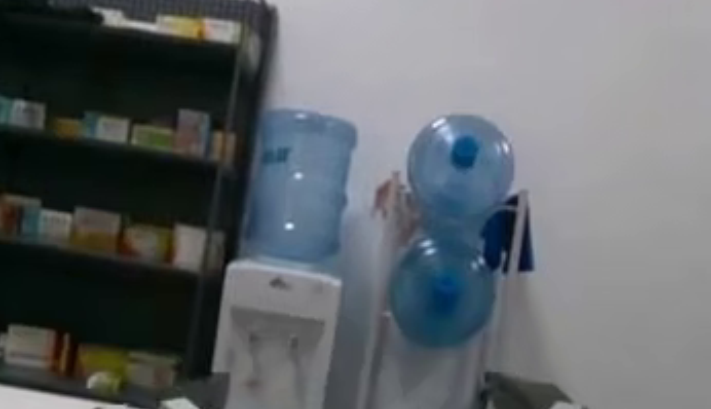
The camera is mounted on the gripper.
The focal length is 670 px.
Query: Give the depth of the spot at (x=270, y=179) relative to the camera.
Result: About 5.9 ft
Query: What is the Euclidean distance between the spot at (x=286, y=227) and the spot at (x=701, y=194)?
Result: About 4.1 ft
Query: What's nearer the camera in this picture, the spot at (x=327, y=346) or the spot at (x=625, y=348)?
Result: The spot at (x=327, y=346)
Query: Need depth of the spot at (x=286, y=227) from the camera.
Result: About 5.9 ft
